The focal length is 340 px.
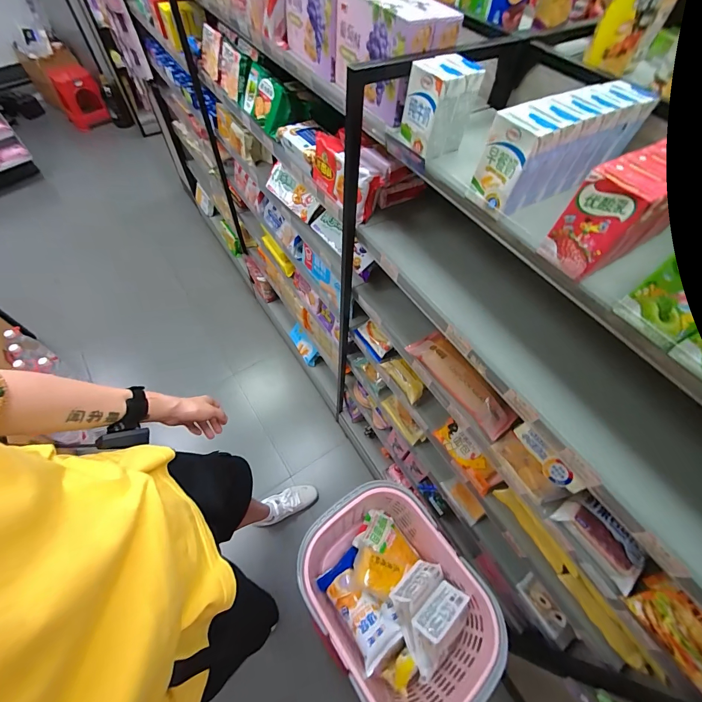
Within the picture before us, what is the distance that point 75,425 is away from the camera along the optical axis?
1.645ft

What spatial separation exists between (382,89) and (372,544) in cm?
97.9

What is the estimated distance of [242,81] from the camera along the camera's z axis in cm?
91.0

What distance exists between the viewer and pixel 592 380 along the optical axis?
58.4 cm

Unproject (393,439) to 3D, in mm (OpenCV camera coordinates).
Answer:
(148, 308, 1167)

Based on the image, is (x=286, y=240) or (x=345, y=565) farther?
(x=286, y=240)

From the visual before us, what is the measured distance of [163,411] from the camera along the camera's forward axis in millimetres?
612

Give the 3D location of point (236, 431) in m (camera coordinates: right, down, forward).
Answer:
(-0.839, 0.586, 2.455)

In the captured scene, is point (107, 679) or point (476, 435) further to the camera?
point (476, 435)

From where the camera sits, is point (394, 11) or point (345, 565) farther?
point (345, 565)

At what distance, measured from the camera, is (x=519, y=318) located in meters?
0.659

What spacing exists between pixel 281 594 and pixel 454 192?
158.6 centimetres

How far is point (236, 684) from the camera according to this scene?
3.965ft

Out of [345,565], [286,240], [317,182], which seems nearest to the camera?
[317,182]

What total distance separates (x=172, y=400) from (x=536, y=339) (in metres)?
0.695

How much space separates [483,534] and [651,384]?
1.896 feet

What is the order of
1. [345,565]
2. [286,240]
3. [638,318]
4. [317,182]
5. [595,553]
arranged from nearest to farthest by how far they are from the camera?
[638,318], [595,553], [317,182], [345,565], [286,240]

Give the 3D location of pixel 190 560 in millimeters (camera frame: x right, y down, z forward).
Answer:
(-208, 272, 437)

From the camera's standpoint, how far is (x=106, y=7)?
4.837 feet

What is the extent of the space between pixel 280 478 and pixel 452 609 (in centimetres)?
164.6

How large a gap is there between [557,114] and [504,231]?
5.52 inches

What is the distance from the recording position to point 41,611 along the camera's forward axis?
0.719 feet

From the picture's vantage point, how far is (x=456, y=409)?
0.688m
